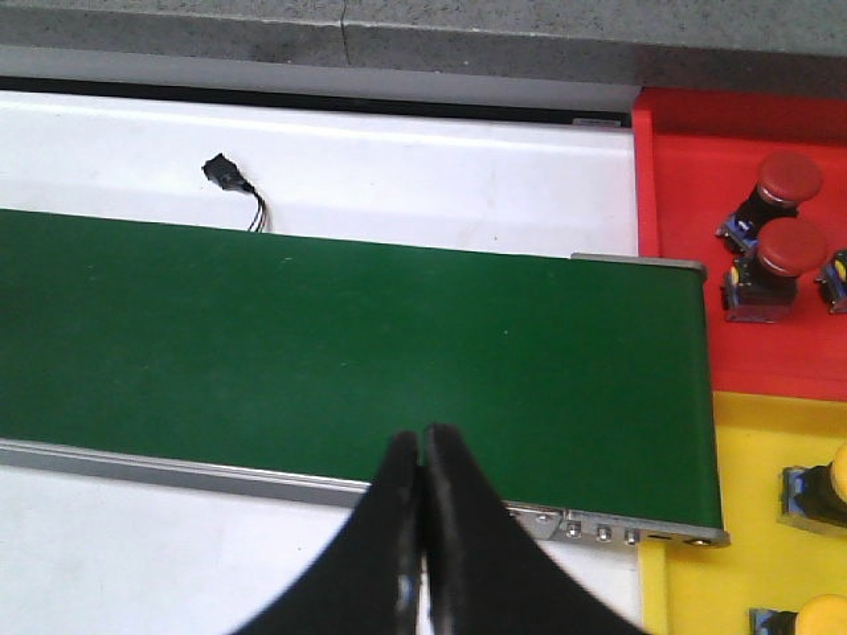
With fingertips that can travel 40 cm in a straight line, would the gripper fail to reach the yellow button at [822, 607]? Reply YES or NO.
NO.
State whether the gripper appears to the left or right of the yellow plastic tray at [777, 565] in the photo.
left
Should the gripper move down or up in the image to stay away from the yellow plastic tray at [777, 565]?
up
